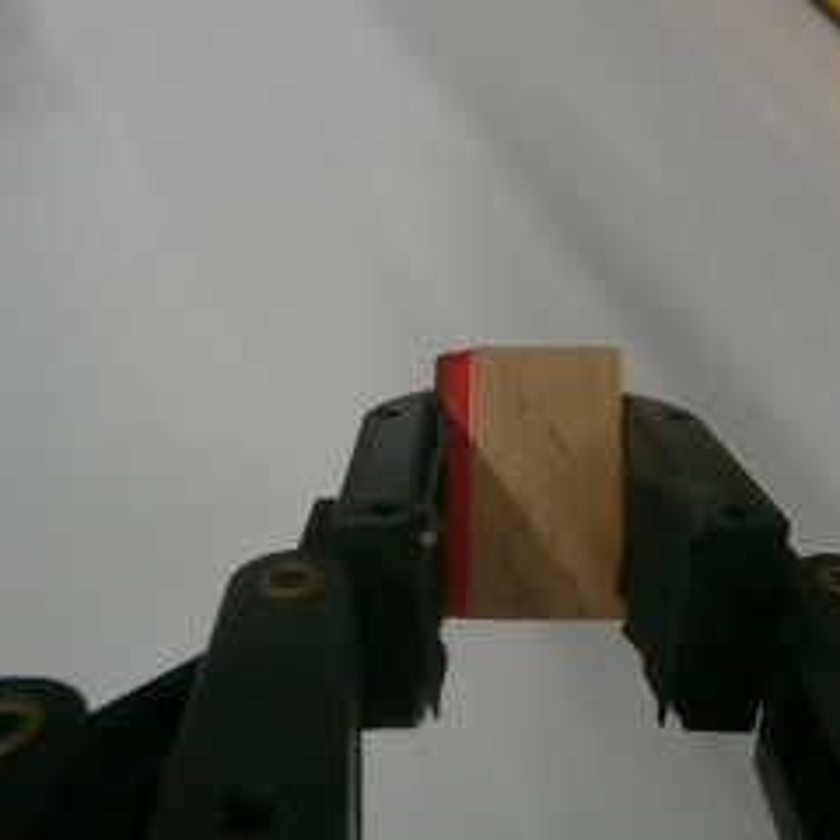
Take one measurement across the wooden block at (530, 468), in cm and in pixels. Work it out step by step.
True span ≈ 3.3 cm
Edge pixels: (530, 348), (530, 617)
Apparent span = 617 − 348 = 269 px
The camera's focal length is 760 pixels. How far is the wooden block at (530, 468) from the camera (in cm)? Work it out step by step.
Distance = focal length × true span / apparent span = 760 × 3.3 / 269 = 9.3 cm
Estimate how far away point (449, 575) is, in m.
0.094
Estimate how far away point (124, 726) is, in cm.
6.4
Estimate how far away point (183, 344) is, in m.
0.240
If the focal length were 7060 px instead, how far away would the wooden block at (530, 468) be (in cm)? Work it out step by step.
Distance = focal length × true span / apparent span = 7060 × 3.3 / 269 = 86.6 cm
